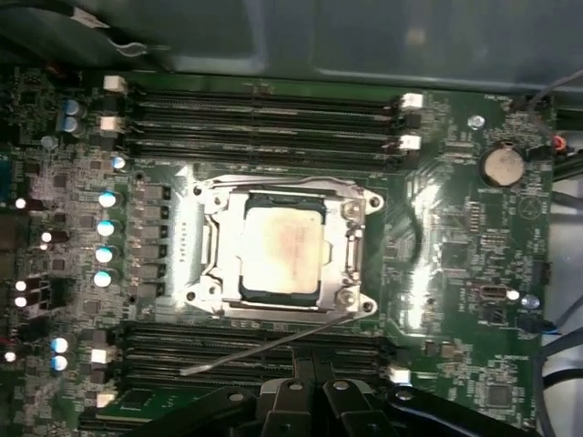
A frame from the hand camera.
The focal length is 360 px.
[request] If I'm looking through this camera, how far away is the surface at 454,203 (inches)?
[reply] about 7.7 inches
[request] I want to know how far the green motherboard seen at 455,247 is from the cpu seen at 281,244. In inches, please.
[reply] about 3.8 inches
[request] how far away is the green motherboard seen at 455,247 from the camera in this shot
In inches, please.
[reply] about 7.7 inches
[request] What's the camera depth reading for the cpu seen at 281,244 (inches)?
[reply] about 7.4 inches
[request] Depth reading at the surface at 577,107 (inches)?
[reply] about 8.2 inches
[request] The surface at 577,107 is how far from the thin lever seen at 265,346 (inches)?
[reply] about 8.9 inches
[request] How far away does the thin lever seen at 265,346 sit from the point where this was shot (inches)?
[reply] about 7.6 inches
